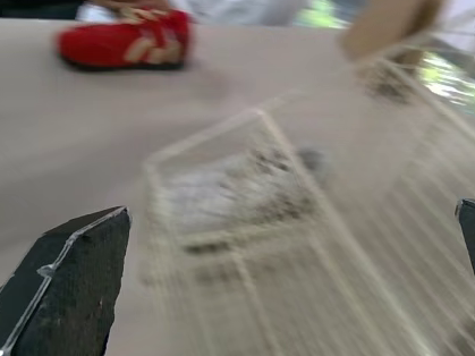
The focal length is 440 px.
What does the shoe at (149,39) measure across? 66 mm.
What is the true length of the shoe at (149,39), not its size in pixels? 148 mm.
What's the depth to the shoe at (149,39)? 501 mm.
